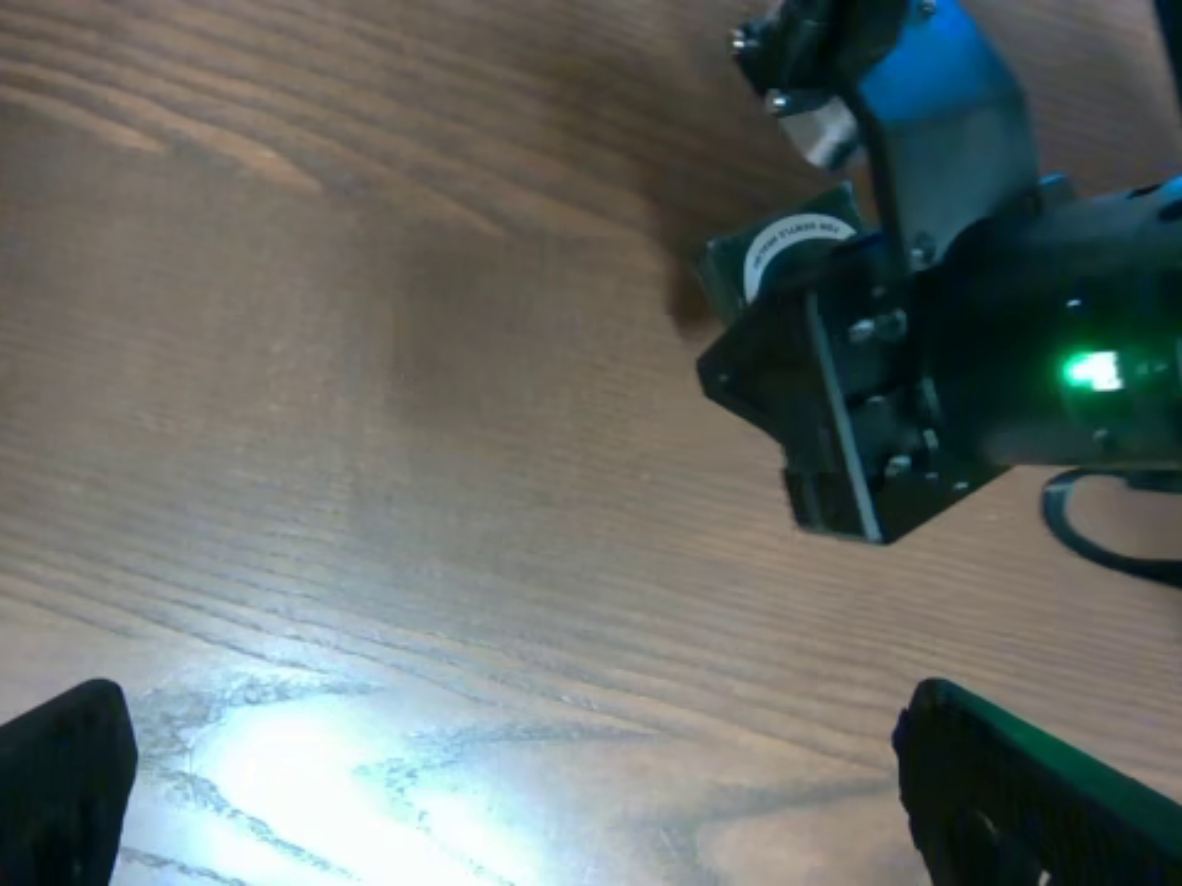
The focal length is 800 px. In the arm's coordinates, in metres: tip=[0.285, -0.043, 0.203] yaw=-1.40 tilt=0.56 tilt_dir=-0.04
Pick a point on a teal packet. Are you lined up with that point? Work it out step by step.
Teal packet: pixel (752, 257)
Where the gripper would land: (432, 582)
Offset right in the picture ≈ 0.116 m
Offset up in the picture ≈ 0.124 m
Picture right, in the arm's axes = (cos(yaw), sin(yaw)) = (cos(-1.40), sin(-1.40)) = (0.170, -0.985)
Picture up, in the arm's axes = (-sin(yaw), cos(yaw)) = (0.985, 0.170)
Move = offset right * picture right + offset up * picture up = 0.116 * (0.170, -0.985) + 0.124 * (0.985, 0.170) = (0.142, -0.093) m
Goal = tip + move = (0.285, -0.043) + (0.142, -0.093) = (0.427, -0.136) m
Length of the move = sqrt(0.142^2 + (-0.093)^2) = 0.170 m
Lined up (within 0.02 m)? 0.170 >= 0.02, so no
